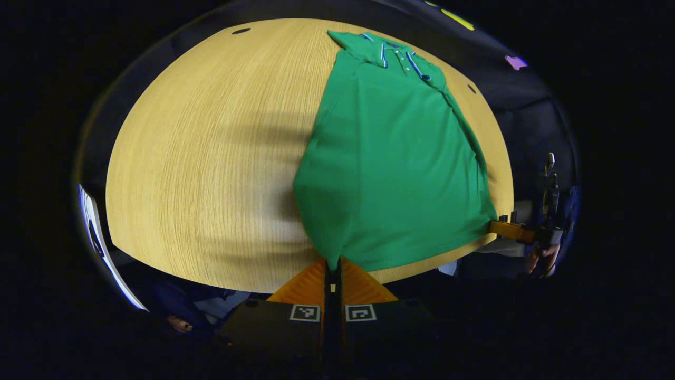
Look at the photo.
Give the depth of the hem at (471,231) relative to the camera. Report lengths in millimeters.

228 millimeters

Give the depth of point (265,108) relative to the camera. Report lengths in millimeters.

165 millimeters

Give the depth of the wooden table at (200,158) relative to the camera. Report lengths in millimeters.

140 millimeters

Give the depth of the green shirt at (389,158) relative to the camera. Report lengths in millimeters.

194 millimeters

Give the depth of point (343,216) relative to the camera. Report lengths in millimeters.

173 millimeters

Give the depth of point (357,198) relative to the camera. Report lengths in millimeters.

179 millimeters

